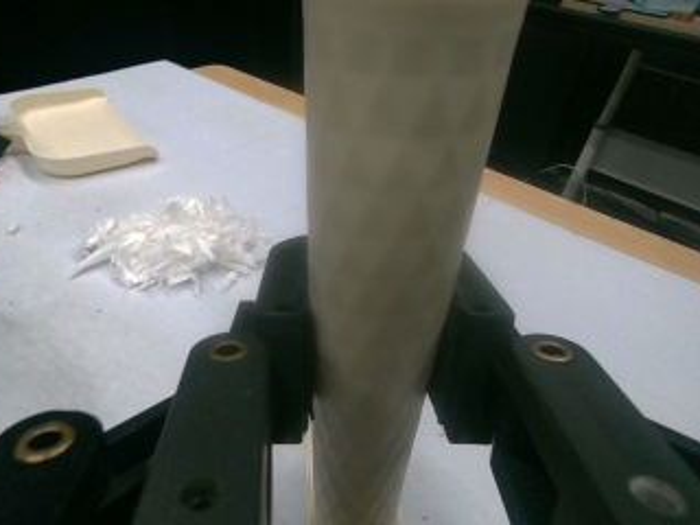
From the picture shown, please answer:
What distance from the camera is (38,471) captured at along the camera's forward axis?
51 millimetres

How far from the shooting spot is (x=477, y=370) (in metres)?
0.080

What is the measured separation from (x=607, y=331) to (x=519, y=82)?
1615 mm

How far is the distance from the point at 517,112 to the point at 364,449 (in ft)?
6.187

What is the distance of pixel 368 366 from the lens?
0.079 metres

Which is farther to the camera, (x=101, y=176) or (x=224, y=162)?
(x=224, y=162)

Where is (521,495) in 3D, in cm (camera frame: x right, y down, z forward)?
(2.5, 3.3, 6.9)

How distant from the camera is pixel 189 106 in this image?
21.95 inches

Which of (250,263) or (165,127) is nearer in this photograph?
(250,263)

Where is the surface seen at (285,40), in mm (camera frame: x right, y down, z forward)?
(-217, -744, 1577)

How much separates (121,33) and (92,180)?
1013 mm

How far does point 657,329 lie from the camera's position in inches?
13.53

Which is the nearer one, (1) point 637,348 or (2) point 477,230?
(1) point 637,348

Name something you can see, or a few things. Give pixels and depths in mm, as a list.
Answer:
- dustpan (75,132): 463 mm
- shreds (173,241): 311 mm

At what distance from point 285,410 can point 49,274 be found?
0.978ft

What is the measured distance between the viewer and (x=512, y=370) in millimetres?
72

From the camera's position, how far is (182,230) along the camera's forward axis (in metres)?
0.321

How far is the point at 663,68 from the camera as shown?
1359mm
